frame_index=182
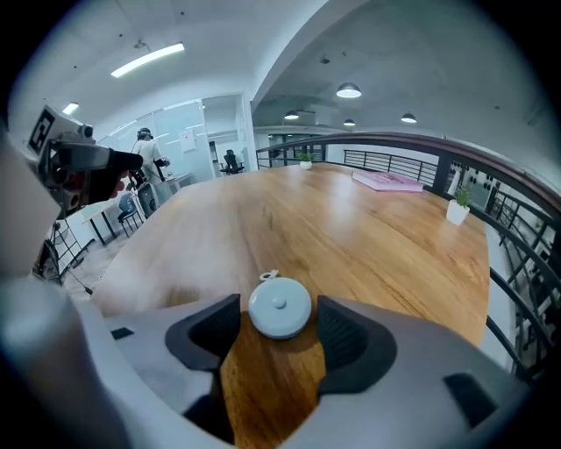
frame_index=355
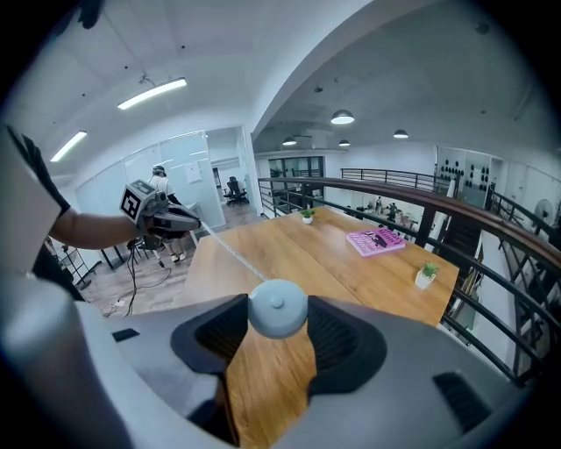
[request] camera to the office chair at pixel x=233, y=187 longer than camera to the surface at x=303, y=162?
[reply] No.
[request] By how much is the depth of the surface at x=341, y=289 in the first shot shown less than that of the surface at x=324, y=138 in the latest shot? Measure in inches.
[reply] 177.7
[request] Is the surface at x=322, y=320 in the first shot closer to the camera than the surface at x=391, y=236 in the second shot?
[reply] Yes.
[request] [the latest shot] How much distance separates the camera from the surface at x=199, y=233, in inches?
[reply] 114.4
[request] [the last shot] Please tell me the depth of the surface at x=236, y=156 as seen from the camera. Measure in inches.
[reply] 182.9
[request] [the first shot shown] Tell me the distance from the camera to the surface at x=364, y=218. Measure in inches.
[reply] 8.6
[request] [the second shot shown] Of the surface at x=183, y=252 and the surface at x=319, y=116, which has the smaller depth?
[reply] surface at x=183, y=252
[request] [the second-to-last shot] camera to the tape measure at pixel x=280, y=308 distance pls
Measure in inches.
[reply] 3.6
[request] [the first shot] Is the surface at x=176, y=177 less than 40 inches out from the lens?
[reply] No.
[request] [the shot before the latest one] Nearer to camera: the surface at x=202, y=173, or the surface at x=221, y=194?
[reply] surface at x=221, y=194
